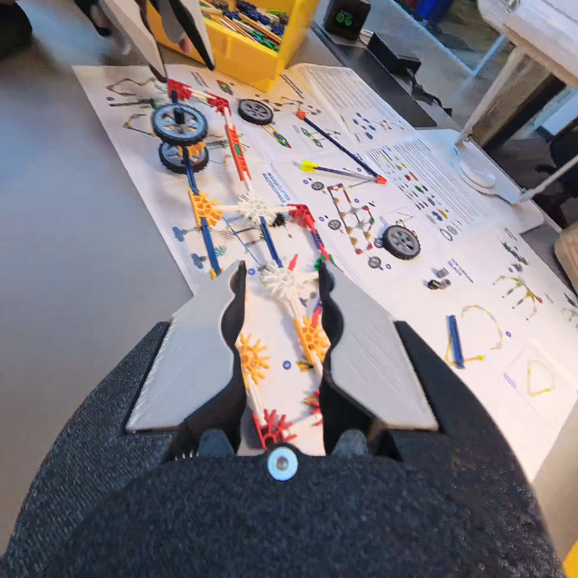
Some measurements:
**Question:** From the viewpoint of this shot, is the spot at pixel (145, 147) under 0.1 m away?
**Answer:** No

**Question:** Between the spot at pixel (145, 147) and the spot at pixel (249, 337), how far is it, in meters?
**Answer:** Somewhere around 0.218 m.

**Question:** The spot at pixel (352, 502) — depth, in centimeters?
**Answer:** Roughly 4.6 cm from the viewpoint.

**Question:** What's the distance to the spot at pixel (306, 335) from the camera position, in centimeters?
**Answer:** 21.4 cm from the camera.

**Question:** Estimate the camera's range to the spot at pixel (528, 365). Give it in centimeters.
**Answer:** About 27.2 cm.

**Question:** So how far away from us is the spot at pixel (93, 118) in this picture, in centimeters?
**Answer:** Estimated at 26.2 cm.

